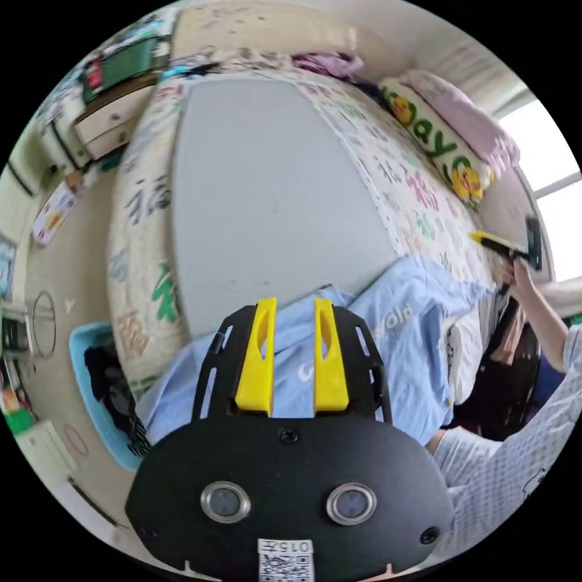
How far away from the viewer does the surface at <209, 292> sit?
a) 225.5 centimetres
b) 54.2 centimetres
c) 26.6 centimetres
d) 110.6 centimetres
c)
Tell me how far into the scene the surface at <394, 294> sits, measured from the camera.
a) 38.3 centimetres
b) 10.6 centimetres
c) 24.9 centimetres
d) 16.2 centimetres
a)
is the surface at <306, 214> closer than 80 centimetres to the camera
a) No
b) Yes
b)
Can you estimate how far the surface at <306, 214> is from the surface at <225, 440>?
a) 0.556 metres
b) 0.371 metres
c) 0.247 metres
b)
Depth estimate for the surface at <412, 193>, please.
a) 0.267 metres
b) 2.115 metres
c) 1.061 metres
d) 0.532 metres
d)
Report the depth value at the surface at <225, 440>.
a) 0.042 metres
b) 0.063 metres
a)
